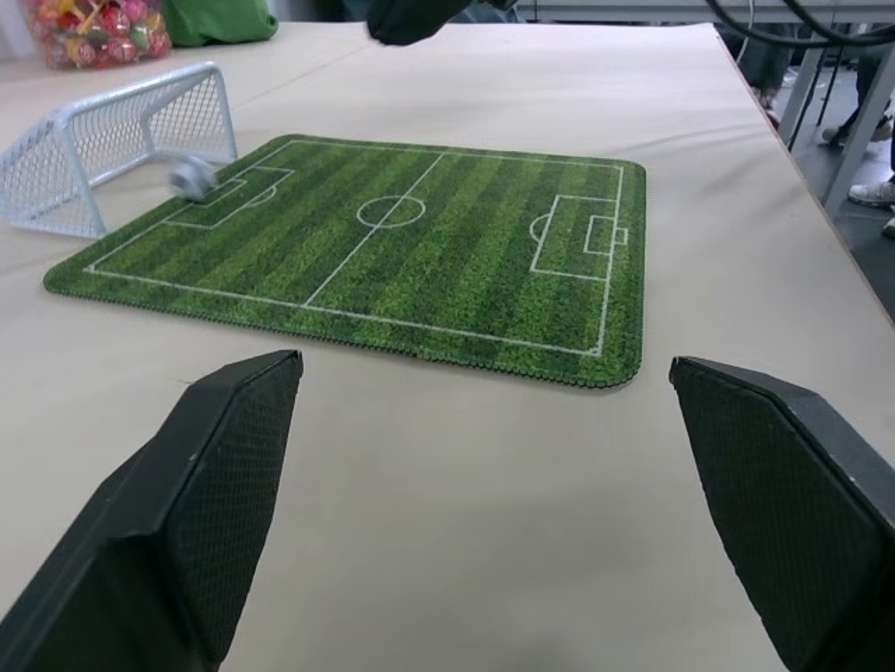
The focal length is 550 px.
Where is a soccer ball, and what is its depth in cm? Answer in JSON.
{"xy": [190, 175], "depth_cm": 27.8}
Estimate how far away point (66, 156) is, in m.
0.226
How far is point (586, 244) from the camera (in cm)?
23.5
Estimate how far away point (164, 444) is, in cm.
6.5
